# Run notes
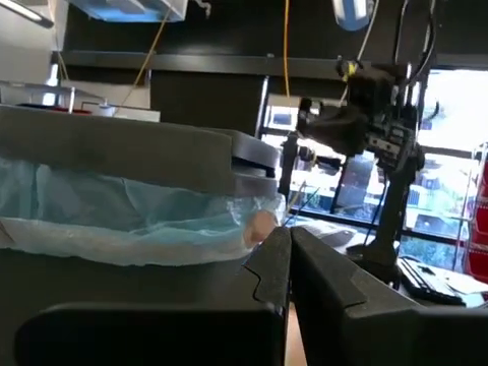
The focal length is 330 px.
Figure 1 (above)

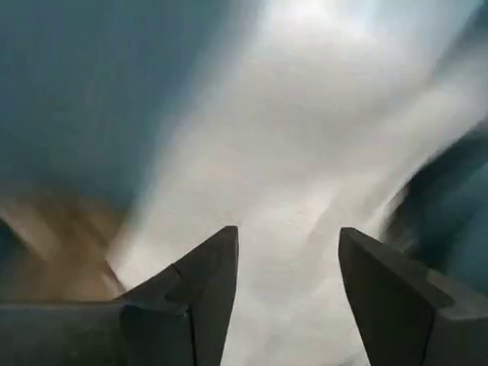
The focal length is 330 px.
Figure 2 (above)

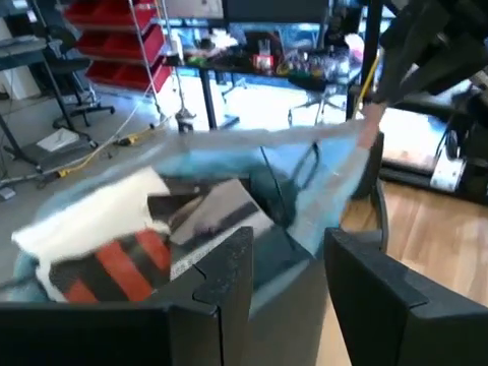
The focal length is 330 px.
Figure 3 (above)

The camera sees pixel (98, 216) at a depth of 291 millimeters.
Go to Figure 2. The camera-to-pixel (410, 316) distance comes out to 63 millimeters.
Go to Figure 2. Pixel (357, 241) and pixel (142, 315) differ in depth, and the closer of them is pixel (142, 315).
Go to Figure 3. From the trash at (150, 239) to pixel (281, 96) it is 3735 millimeters.
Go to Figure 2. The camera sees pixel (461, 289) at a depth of 63 millimeters.
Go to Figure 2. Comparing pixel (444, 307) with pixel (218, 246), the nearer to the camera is pixel (444, 307).
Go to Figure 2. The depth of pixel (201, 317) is 65 millimeters.
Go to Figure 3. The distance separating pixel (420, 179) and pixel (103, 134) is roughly 3415 millimeters.
